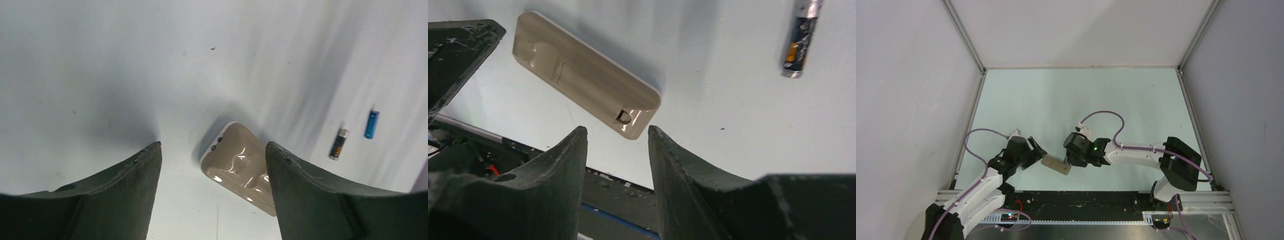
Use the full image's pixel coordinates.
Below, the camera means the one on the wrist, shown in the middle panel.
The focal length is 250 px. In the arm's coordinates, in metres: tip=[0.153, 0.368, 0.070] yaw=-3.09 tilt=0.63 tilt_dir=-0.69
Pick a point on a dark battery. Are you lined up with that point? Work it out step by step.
Dark battery: at (800, 39)
Going straight down, the gripper lands at: (646, 102)
Gap right in the picture ≈ 0.083 m
Gap up in the picture ≈ 0.053 m
Picture right, in the arm's axes = (cos(yaw), sin(yaw)) = (cos(-3.09), sin(-3.09)) = (-0.999, -0.052)
Picture up, in the arm's axes = (-sin(yaw), cos(yaw)) = (0.052, -0.999)
Move = gap right × picture right + gap up × picture up = 0.083 × (-0.999, -0.052) + 0.053 × (0.052, -0.999) = (-0.080, -0.057) m
New position = tip + move = (0.153, 0.368) + (-0.080, -0.057) = (0.073, 0.311) m
Distance to move = √((-0.080)² + (-0.057)²) = 0.098 m
Lined up (within 0.02 m)? 0.098 ≥ 0.02, so no
